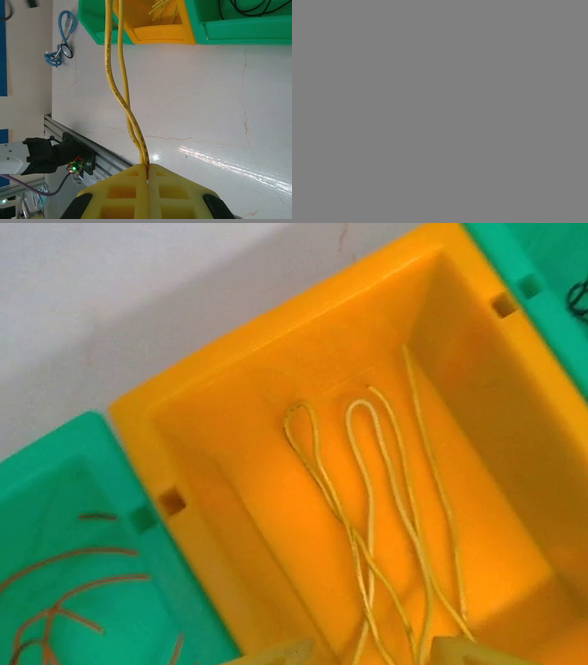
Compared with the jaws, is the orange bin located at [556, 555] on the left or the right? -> Looks like right.
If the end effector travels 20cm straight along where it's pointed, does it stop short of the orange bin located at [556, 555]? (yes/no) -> No.
